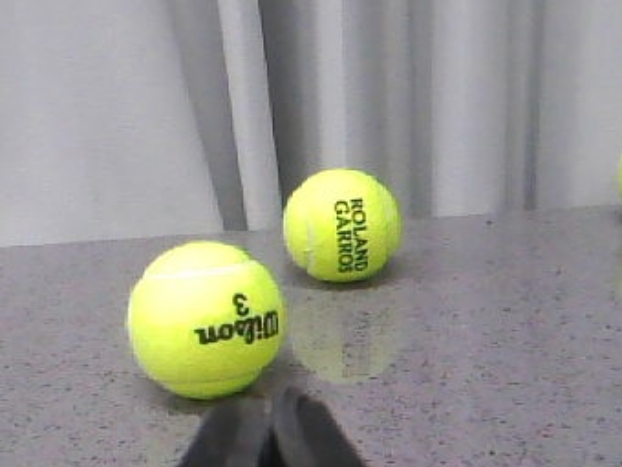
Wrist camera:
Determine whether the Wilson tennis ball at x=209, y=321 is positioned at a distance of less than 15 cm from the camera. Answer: No
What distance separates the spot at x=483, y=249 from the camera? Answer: About 58.5 cm
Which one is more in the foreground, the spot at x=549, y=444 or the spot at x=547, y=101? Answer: The spot at x=549, y=444
